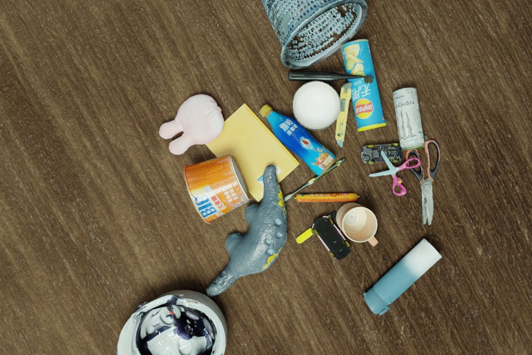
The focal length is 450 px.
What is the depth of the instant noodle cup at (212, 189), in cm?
107.0
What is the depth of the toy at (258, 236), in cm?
110.7
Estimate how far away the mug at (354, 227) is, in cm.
109.9
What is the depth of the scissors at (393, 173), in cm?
112.2
